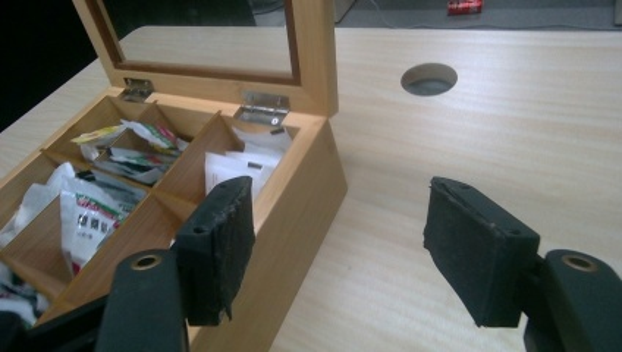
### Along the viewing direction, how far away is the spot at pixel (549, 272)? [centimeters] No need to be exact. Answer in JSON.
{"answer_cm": 6}

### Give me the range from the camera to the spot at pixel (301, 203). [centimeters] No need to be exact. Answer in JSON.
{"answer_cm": 18}

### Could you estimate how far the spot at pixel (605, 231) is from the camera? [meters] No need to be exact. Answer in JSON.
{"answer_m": 0.18}

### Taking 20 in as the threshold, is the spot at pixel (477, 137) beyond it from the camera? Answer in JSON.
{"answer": false}

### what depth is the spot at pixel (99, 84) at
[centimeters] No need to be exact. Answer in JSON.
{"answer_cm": 47}

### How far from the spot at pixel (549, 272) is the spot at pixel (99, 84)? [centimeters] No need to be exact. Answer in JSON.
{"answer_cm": 57}

